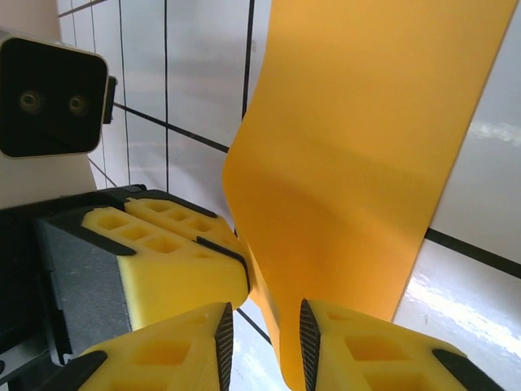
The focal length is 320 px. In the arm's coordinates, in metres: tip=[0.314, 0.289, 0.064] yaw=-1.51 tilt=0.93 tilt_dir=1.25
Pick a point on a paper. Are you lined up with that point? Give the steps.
Paper: at (366, 163)
Going straight down, the gripper lands at: (371, 272)
Error right in the picture ≈ -0.002 m
Error up in the picture ≈ 0.042 m
Picture right, in the arm's axes = (cos(yaw), sin(yaw)) = (cos(-1.51), sin(-1.51)) = (0.061, -0.998)
Picture up, in the arm's axes = (-sin(yaw), cos(yaw)) = (0.998, 0.061)
Move = error right * picture right + error up * picture up = -0.002 * (0.061, -0.998) + 0.042 * (0.998, 0.061) = (0.042, 0.005) m
Target = tip + move = (0.314, 0.289) + (0.042, 0.005) = (0.356, 0.294) m
Distance to move = sqrt(0.042^2 + 0.005^2) = 0.042 m
Lined up (within 0.02 m)? 0.042 >= 0.02, so no
